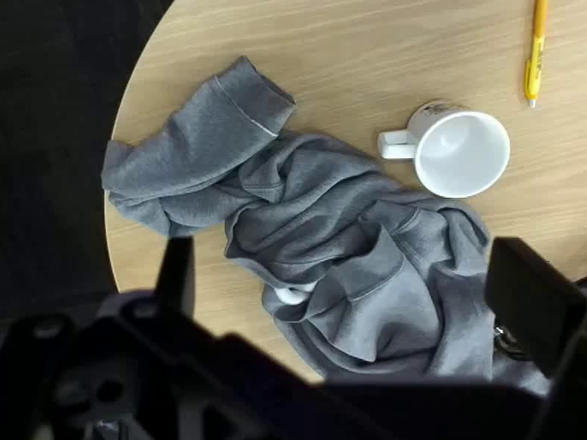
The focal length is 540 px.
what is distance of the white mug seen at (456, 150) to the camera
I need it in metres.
roughly 0.615 metres
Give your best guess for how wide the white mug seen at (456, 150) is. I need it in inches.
roughly 4.5 inches
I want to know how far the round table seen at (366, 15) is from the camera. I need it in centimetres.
roughly 59.3 centimetres
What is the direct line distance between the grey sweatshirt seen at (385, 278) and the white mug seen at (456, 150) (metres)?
roughly 0.166 metres
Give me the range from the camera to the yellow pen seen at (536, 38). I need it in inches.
roughly 23.2 inches
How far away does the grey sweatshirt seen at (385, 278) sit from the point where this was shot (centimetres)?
roughly 61.9 centimetres
